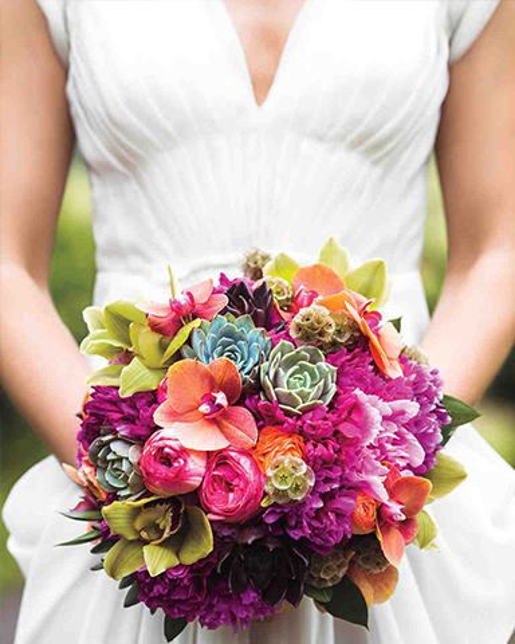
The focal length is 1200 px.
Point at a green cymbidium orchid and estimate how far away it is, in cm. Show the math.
Position in the image: (341, 266)
Opposite edges: (270, 260), (390, 282)
Size in pixels = √((390 − 270)² + (282 − 260)²) = 122 px
Actual size ≈ 8.8 cm
Depth = focal length × actual size ÷ size in pixels = 1200 × 8.8 ÷ 122 = 86.6 cm
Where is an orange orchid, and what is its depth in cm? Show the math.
Position in the image: (356, 311)
Opposite edges: (305, 266), (401, 374)
Size in pixels = √((401 − 305)² + (374 − 266)²) = 144 px
Actual size ≈ 9.9 cm
Depth = focal length × actual size ÷ size in pixels = 1200 × 9.9 ÷ 144 = 82.5 cm
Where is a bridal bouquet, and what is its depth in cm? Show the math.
Position in the image: (260, 444)
Opposite edges: (71, 541), (421, 356)
Size in pixels = √((421 − 71)² + (541 − 356)²) = 396 px
Actual size ≈ 25.7 cm
Depth = focal length × actual size ÷ size in pixels = 1200 × 25.7 ÷ 396 = 77.9 cm
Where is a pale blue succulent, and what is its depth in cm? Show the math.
Position in the image: (231, 345)
Opposite edges: (192, 334), (267, 356)
Size in pixels = √((267 − 192)² + (356 − 334)²) = 78 px
Actual size ≈ 5.1 cm
Depth = focal length × actual size ÷ size in pixels = 1200 × 5.1 ÷ 78 = 78.5 cm
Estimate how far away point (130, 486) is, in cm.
77.1
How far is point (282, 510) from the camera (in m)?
0.752
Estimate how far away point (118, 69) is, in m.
1.108
